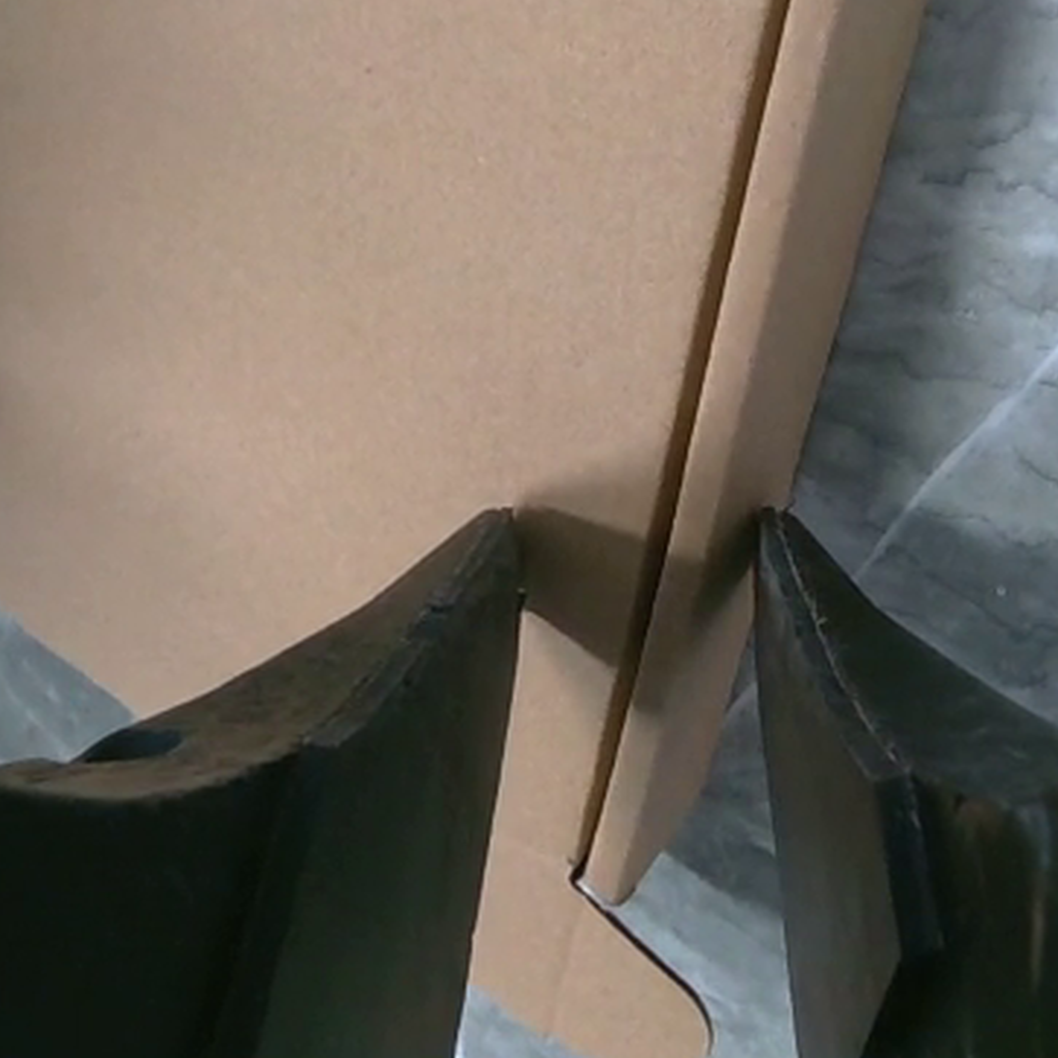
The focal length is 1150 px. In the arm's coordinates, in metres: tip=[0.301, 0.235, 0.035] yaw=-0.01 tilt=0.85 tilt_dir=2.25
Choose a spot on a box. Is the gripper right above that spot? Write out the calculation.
Box: at (377, 167)
Where the gripper would land: (633, 537)
Error right in the picture ≈ -0.031 m
Error up in the picture ≈ 0.047 m
Picture right, in the arm's axes = (cos(yaw), sin(yaw)) = (cos(-0.01), sin(-0.01)) = (1.000, -0.010)
Picture up, in the arm's axes = (-sin(yaw), cos(yaw)) = (0.010, 1.000)
Move = error right × picture right + error up × picture up = -0.031 × (1.000, -0.010) + 0.047 × (0.010, 1.000) = (-0.031, 0.047) m
Target = tip + move = (0.301, 0.235) + (-0.031, 0.047) = (0.270, 0.282) m
Distance to move = √((-0.031)² + 0.047²) = 0.056 m
Lined up (within 0.02 m)? 0.056 ≥ 0.02, so no
